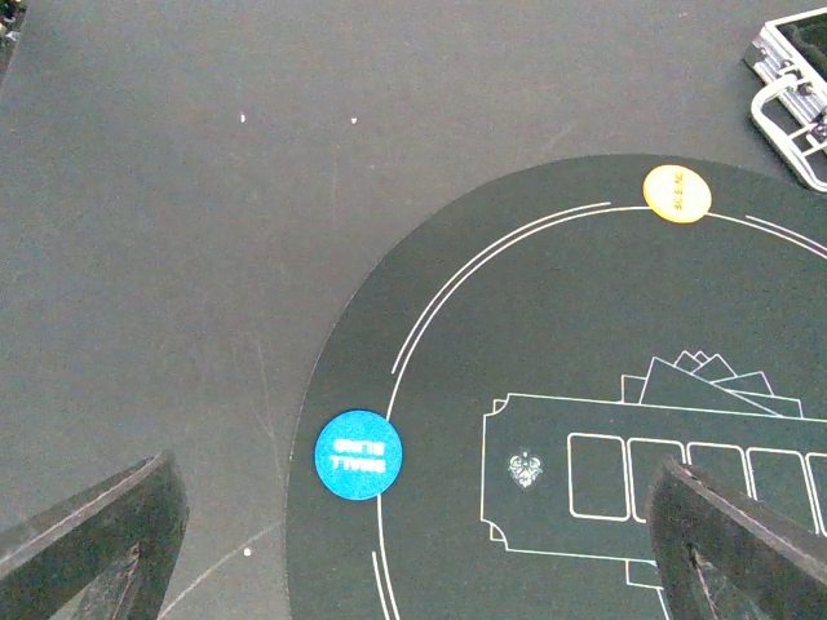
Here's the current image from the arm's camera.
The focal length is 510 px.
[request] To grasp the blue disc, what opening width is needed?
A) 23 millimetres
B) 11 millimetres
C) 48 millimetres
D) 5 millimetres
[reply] C
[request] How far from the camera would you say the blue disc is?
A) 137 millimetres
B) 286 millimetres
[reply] B
